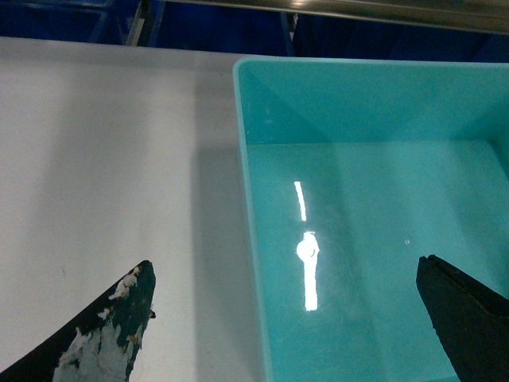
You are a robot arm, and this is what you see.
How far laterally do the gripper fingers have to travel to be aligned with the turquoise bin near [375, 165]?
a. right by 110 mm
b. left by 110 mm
a.
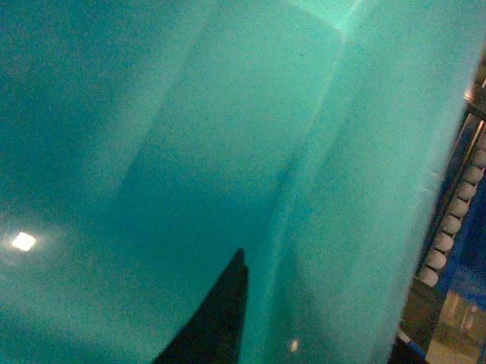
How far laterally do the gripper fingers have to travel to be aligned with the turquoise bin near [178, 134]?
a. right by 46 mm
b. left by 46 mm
b.
